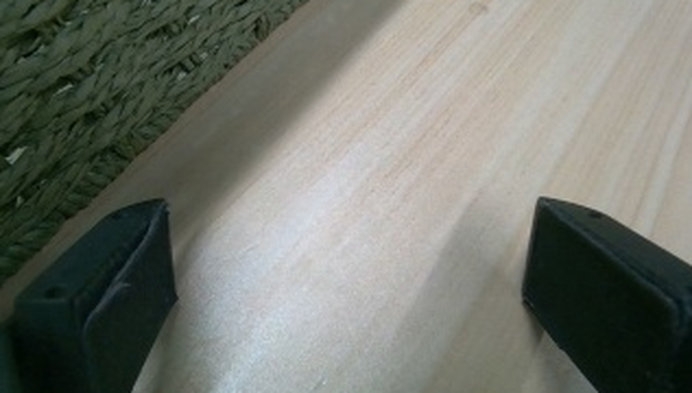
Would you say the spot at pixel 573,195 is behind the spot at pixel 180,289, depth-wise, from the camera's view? yes
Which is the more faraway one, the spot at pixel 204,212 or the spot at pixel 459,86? the spot at pixel 459,86
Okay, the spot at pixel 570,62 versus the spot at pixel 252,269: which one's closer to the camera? the spot at pixel 252,269
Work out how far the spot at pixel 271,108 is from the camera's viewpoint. 12.7cm
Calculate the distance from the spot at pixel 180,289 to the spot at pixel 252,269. 1.6cm
